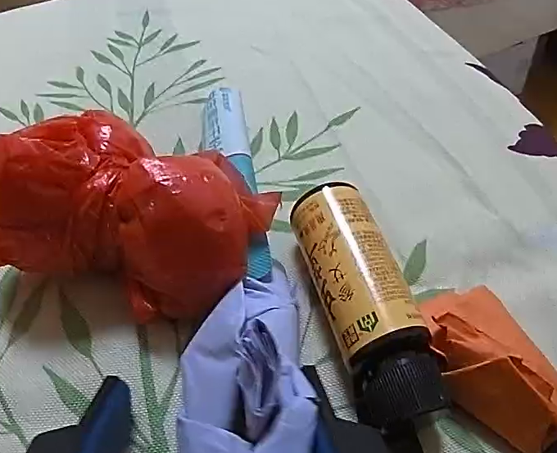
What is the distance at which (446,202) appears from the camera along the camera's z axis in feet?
0.59

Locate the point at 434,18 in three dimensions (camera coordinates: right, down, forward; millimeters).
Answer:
(309, -398, 879)

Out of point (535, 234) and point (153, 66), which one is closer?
point (535, 234)

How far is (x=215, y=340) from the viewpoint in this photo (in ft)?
0.36

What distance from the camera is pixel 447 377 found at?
119 millimetres

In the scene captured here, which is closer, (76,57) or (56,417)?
(56,417)

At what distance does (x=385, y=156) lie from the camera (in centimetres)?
19.3

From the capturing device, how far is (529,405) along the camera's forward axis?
11.1cm

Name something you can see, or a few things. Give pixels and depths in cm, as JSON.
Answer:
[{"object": "yellow bottle", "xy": [358, 278], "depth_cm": 12.7}, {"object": "floral-cloth bench", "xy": [38, 57], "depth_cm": 23.9}, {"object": "crumpled lilac paper", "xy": [247, 418], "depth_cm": 10.0}]

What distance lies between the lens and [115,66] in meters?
0.23

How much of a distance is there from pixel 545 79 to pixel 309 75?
1.71 meters

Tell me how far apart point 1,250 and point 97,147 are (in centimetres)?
3.9

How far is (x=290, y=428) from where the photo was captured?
9.4 cm

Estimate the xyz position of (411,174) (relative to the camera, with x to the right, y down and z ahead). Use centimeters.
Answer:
(5.1, -2.0, 18.7)

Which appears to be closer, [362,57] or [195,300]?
[195,300]

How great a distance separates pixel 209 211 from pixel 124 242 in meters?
0.02

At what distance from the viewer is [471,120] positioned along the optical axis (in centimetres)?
22.1
